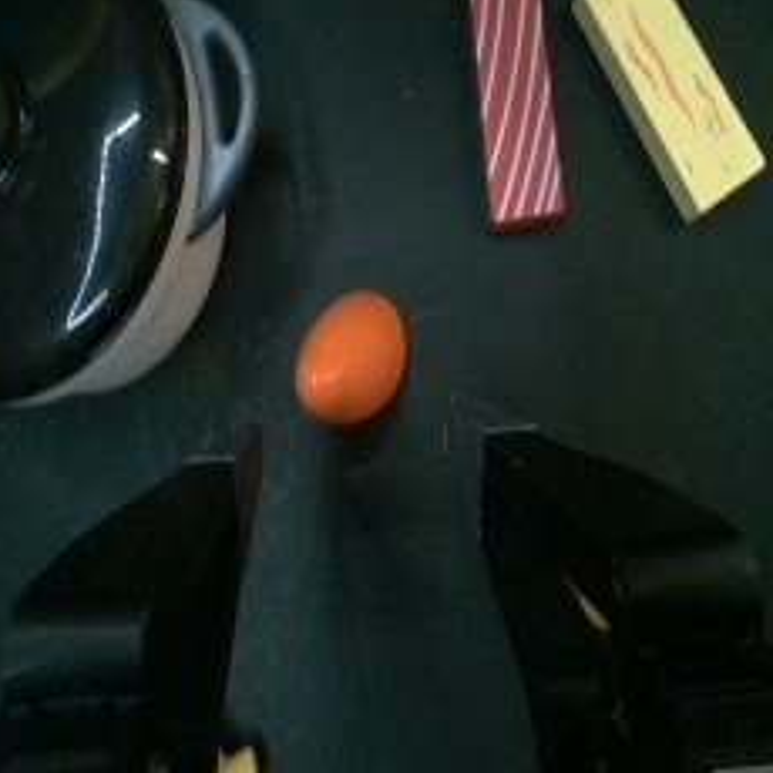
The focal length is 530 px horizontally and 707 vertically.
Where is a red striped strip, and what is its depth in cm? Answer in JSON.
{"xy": [515, 82], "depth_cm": 19.0}
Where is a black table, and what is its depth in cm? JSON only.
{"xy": [683, 351], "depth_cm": 18.7}
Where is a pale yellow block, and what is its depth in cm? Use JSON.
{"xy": [683, 72], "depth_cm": 18.4}
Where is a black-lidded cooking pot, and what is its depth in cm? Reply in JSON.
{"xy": [62, 169], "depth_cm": 14.4}
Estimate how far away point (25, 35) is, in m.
0.146
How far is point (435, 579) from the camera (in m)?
0.192
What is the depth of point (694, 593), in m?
0.069
